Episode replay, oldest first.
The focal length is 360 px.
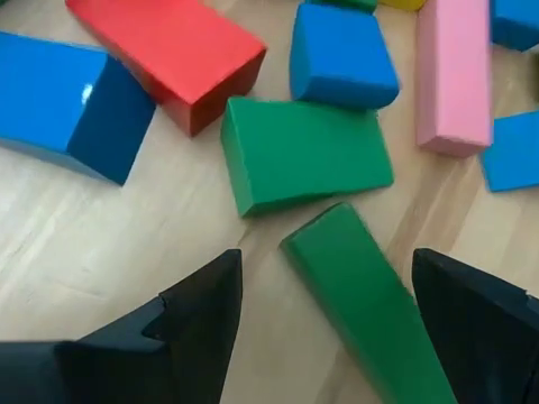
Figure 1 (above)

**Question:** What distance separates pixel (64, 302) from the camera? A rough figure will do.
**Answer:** 4 inches.

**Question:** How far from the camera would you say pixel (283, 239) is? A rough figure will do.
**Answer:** 5 inches.

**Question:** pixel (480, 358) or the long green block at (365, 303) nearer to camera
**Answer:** Pixel (480, 358).

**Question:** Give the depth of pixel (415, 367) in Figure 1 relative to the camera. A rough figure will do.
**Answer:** 4 inches.

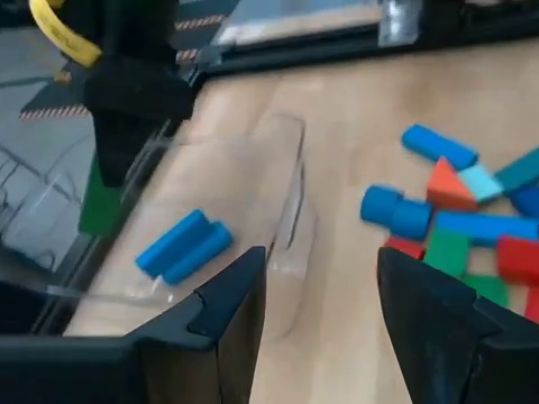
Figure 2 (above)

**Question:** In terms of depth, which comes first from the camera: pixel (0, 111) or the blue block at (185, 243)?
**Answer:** The blue block at (185, 243).

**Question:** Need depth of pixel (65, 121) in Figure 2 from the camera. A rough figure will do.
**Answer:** 106 inches.

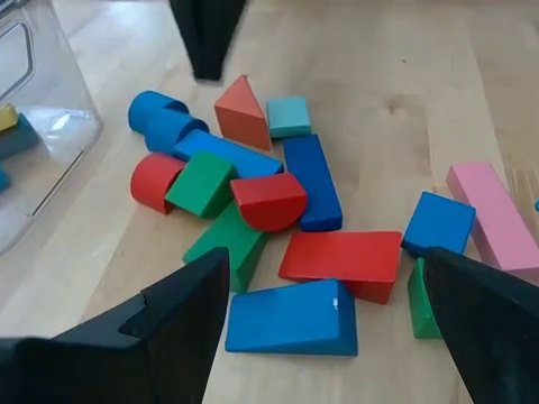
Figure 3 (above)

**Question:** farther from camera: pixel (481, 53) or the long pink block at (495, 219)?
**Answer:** Pixel (481, 53).

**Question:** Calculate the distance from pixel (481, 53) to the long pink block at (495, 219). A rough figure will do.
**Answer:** 8 inches.

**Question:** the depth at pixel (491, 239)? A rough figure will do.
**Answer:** 7 inches.

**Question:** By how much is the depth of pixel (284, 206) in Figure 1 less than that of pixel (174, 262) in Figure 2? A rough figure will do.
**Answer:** 9 inches.

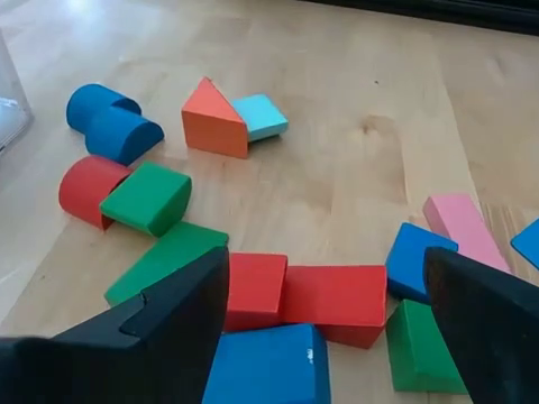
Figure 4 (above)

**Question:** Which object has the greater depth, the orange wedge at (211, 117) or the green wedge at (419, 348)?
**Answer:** The orange wedge.

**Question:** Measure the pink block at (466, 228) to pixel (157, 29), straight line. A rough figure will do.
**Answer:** 13 inches.

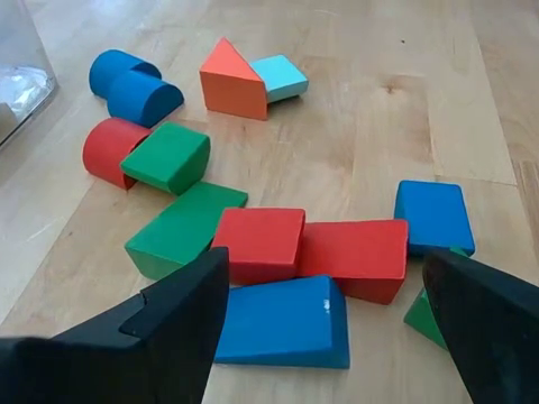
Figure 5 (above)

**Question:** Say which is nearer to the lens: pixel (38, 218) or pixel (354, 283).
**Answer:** Pixel (354, 283).

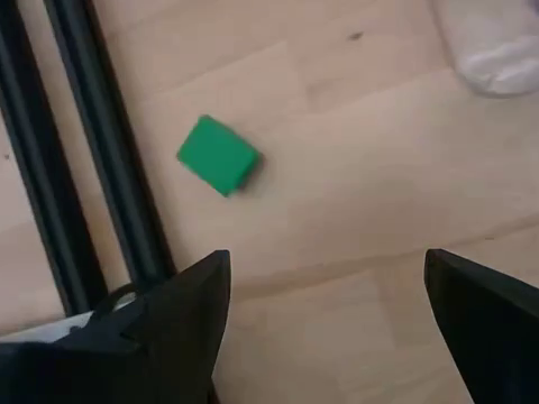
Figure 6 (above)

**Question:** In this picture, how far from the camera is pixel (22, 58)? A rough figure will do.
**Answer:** 10 inches.

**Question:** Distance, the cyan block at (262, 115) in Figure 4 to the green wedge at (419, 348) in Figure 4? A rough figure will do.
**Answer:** 7 inches.

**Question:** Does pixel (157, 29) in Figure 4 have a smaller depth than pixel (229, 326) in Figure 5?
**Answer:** No.

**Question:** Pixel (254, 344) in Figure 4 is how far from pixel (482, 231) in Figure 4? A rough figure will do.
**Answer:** 5 inches.

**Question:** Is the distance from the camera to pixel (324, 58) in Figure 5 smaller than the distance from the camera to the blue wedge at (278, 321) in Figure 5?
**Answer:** No.

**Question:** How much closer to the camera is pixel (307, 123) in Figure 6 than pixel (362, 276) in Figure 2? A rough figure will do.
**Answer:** 4 inches.

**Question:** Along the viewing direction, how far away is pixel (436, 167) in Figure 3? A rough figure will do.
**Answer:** 9 inches.

